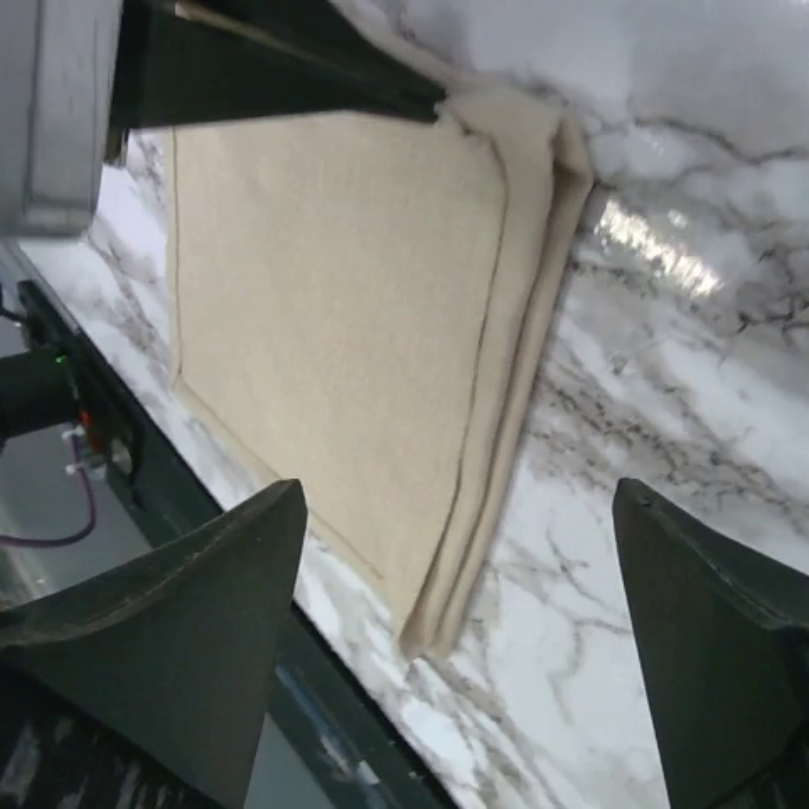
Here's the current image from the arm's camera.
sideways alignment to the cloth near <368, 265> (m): 0.04 to the left
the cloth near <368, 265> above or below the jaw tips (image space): above
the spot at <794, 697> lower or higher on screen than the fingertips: lower
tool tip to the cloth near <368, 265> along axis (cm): 14
